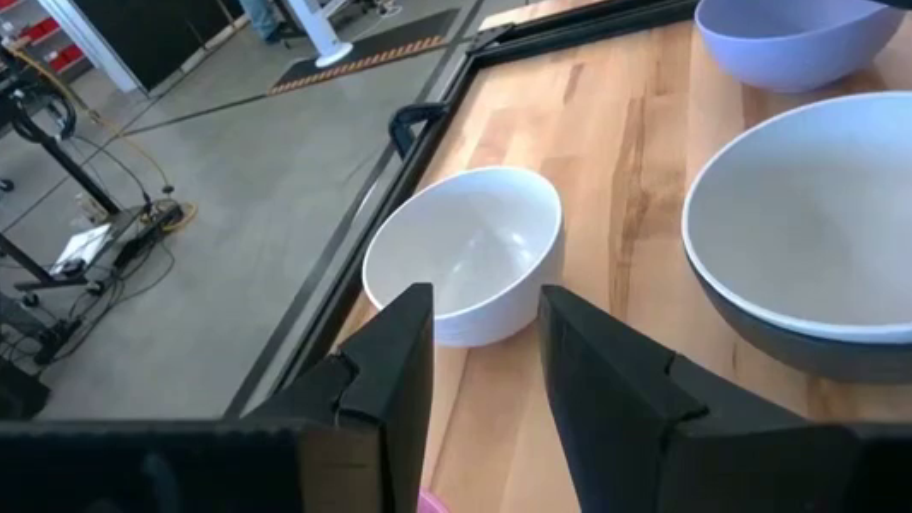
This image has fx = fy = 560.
Operator: Is the white bowl at <832, 207> positioned less than 0.5 meters from the arm's fingertips? (Y/N)
Robot: Y
